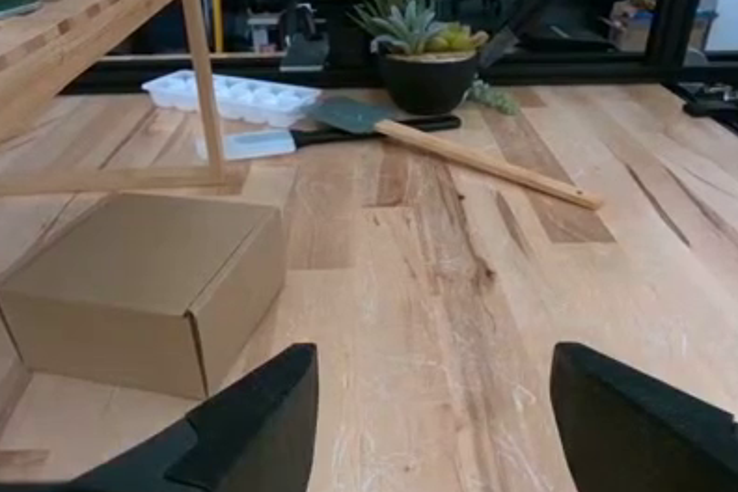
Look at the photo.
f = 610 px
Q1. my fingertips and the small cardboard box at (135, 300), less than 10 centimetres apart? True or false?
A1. False.

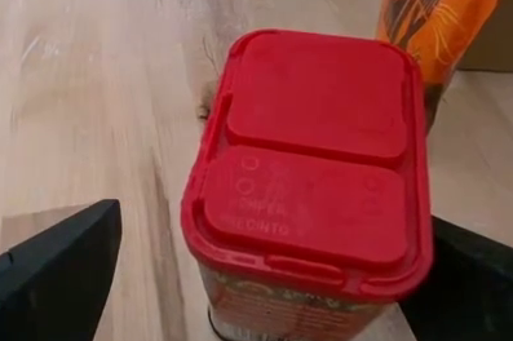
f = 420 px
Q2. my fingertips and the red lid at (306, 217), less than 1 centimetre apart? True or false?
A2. False.

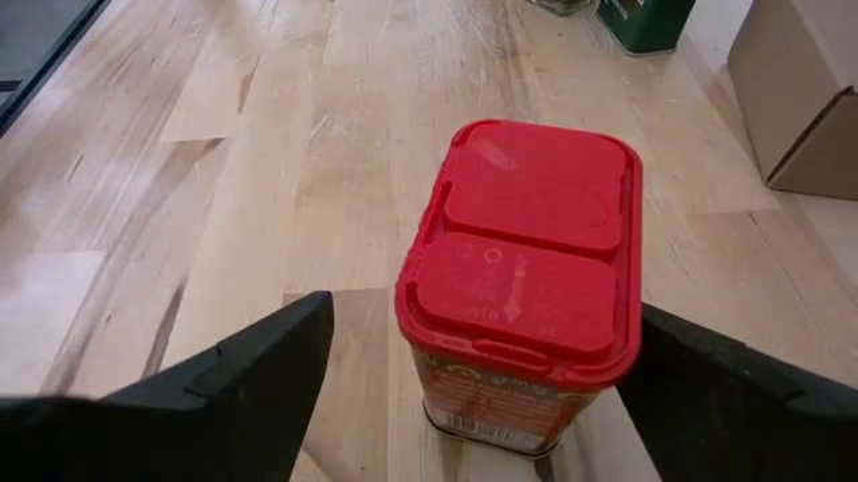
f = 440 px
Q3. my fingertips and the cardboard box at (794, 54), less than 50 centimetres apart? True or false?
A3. True.

